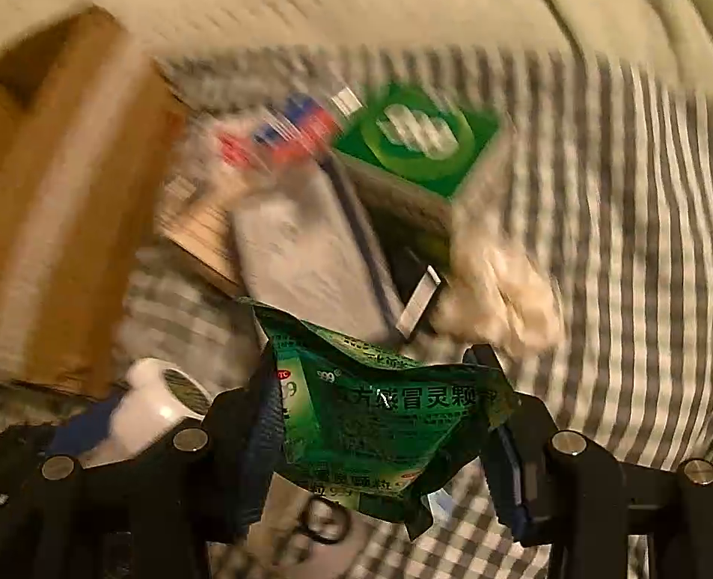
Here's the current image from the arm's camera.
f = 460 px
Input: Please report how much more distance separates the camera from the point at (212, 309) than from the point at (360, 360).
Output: 18 cm.
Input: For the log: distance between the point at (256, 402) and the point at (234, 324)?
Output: 20 cm.
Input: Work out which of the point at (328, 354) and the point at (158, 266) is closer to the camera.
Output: The point at (328, 354).
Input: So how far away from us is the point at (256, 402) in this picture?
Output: 9 cm.
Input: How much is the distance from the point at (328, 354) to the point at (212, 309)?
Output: 20 cm.
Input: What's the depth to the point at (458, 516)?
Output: 24 cm.
